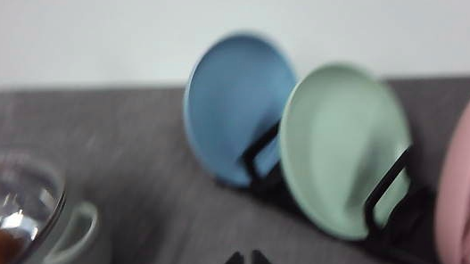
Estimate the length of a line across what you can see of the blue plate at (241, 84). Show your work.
Actual size: about 18.5 cm
Edge pixels: (202, 165), (263, 38)
Apparent size = sqrt((263 - 202)^2 + (165 - 38)^2) = 141 px
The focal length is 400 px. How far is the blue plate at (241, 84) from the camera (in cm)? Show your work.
Distance from the camera = focal length * actual size / apparent size = 400 * 18.5 / 141 = 52.5 cm
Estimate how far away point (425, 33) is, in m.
0.656
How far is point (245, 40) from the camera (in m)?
0.511
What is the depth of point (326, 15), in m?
0.678
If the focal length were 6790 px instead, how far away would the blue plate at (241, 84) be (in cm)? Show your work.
Distance from the camera = focal length * actual size / apparent size = 6790 * 18.5 / 141 = 890.9 cm
